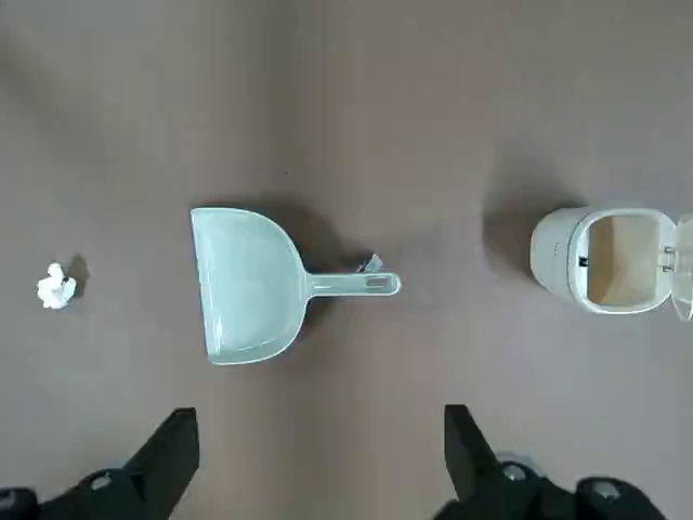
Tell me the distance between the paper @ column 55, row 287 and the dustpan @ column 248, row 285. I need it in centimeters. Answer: 28.3 cm.
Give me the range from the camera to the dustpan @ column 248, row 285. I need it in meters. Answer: 0.628 m.
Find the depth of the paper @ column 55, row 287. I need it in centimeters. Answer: 61.3 cm.
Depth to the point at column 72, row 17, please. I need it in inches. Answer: 22.7 in.
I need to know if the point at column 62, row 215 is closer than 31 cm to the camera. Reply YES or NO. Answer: NO.
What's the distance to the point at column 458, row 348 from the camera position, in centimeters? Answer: 64.6 cm.
